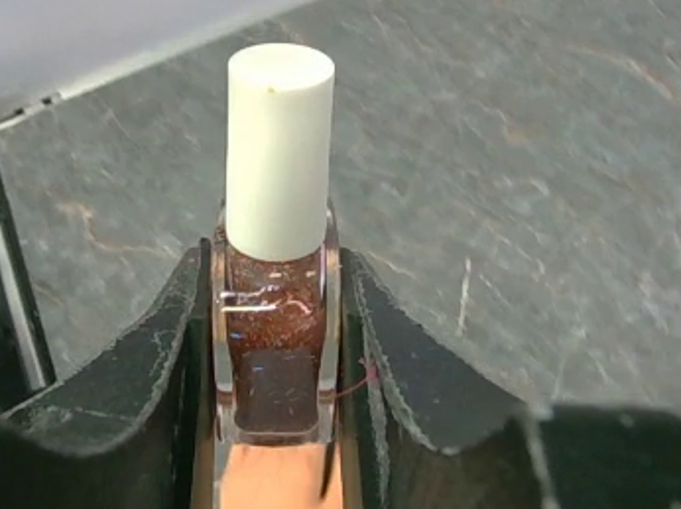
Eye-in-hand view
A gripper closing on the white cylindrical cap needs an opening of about 1.5 cm.
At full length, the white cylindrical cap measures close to 3.3 cm.
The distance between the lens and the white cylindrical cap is 10.7 cm.
